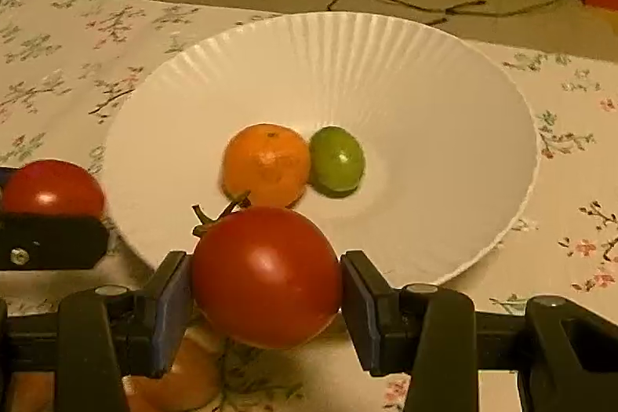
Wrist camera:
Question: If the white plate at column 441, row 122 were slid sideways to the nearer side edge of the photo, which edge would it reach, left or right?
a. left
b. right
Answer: b

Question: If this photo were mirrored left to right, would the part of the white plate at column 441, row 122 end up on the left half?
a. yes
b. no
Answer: a

